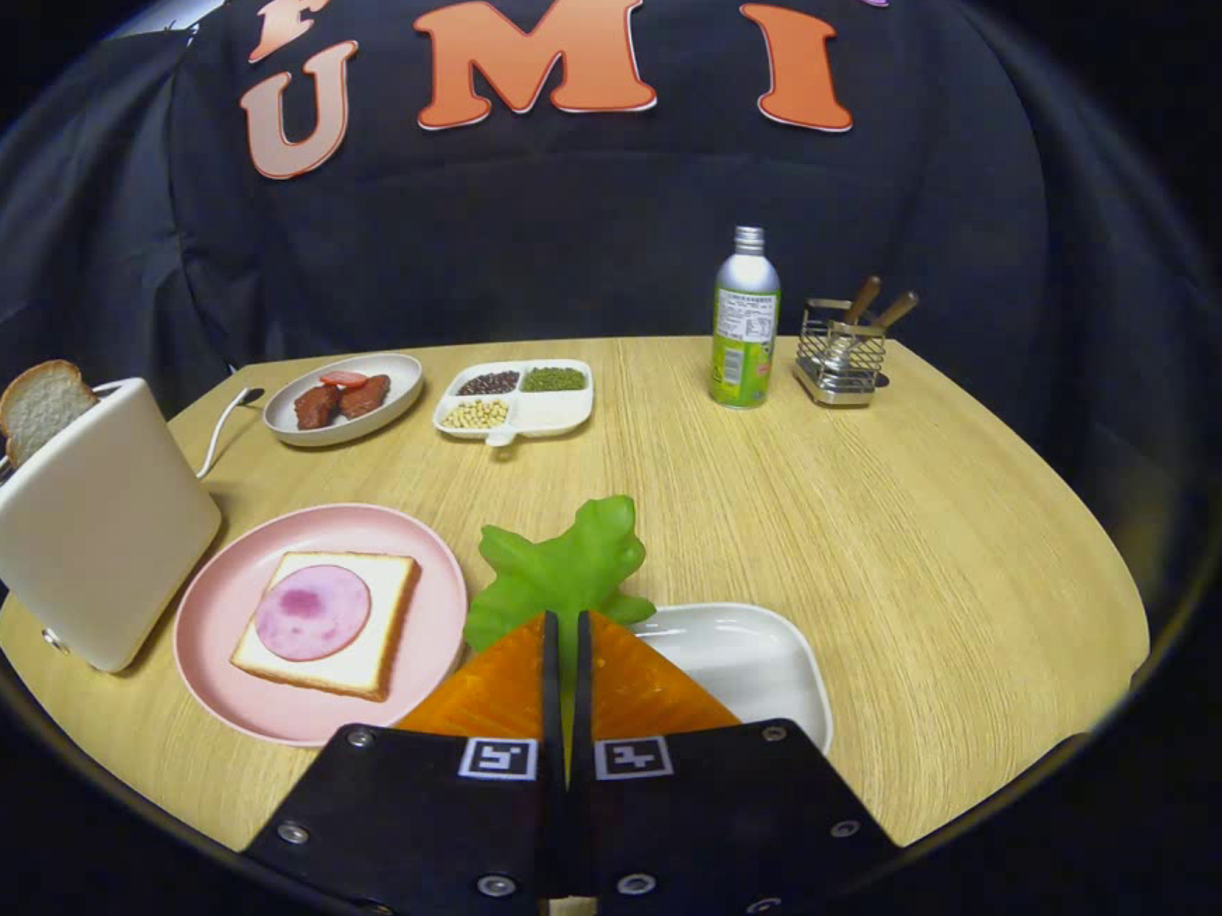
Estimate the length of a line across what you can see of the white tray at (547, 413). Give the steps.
Physical size ≈ 17.4 cm
Opposite edges: (434, 408), (592, 397)
Size in the image = √((592 − 434)² + (408 − 397)²) = 158 px
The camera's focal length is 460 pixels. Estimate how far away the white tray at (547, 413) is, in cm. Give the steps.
Distance = focal length × physical size / size in the image = 460 × 17.4 / 158 = 50.7 cm
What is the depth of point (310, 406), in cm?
48.6
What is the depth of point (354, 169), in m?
0.63
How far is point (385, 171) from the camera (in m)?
0.63
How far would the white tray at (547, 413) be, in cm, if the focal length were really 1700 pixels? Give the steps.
Distance = focal length × physical size / size in the image = 1700 × 17.4 / 158 = 187.2 cm
